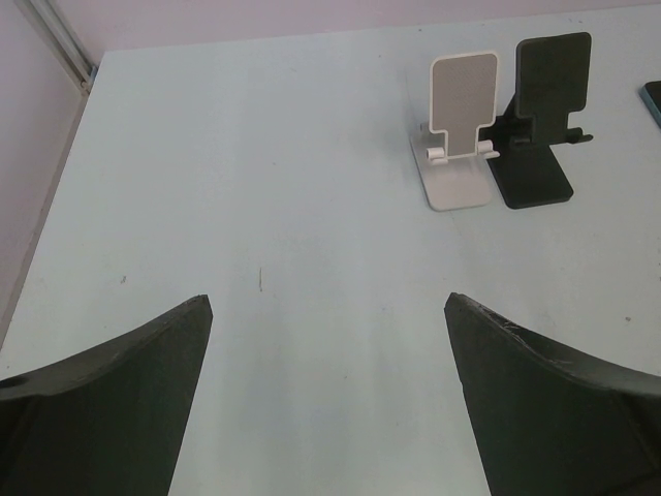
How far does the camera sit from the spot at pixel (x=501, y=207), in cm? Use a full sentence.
The distance between the lens and the spot at pixel (x=501, y=207) is 42 cm.
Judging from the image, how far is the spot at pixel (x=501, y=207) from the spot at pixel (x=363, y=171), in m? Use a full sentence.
The vector from the spot at pixel (x=501, y=207) to the spot at pixel (x=363, y=171) has a length of 0.15 m.
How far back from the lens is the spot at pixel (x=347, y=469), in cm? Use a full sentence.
Along the camera's viewing axis, the spot at pixel (x=347, y=469) is 31 cm out.
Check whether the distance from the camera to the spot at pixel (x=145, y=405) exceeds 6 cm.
yes
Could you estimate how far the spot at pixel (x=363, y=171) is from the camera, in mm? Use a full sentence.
From the viewpoint of this photo, the spot at pixel (x=363, y=171) is 449 mm away.
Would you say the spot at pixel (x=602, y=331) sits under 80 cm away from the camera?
yes
